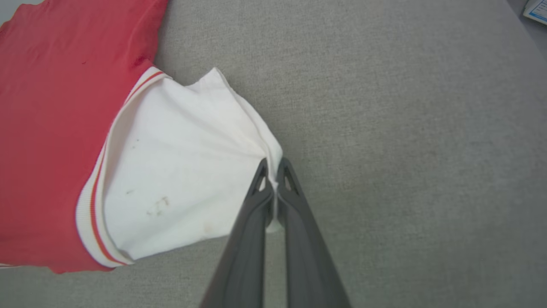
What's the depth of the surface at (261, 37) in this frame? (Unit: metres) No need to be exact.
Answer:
0.19m
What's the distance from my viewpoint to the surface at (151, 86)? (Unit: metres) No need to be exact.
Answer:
0.17m
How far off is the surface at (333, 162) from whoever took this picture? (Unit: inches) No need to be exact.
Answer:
6in
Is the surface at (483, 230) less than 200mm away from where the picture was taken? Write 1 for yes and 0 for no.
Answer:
1
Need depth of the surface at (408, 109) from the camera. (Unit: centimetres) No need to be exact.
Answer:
15cm
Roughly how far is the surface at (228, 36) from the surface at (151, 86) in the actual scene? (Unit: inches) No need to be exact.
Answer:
3in
